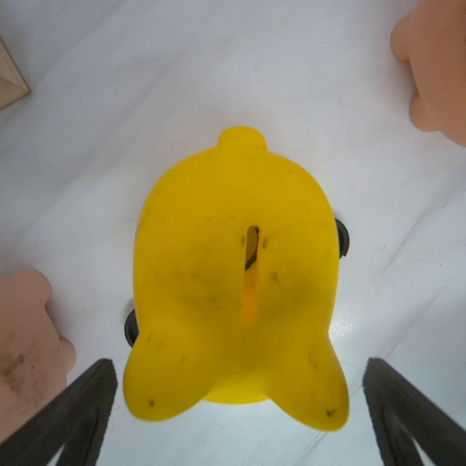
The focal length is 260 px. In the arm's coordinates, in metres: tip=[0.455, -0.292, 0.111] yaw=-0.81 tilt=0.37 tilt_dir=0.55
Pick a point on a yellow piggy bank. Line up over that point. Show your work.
Yellow piggy bank: pixel (235, 282)
Where the gripper would land: (241, 375)
Offset right in the image ~ -0.002 m
Offset up in the image ~ 0.034 m
Image right, in the arm's axes = (cos(yaw), sin(yaw)) = (cos(-0.81), sin(-0.81)) = (0.689, -0.724)
Image up, in the arm's axes = (-sin(yaw), cos(yaw)) = (0.724, 0.689)
Move = offset right * image right + offset up * image up = -0.002 * (0.689, -0.724) + 0.034 * (0.724, 0.689) = (0.023, 0.025) m
Goal = tip + move = (0.455, -0.292) + (0.023, 0.025) = (0.478, -0.267) m
Length of the move = sqrt(0.023**2 + 0.025**2) = 0.034 m
Lined up before moving (within 0.02 m)? 0.034 >= 0.02, so no
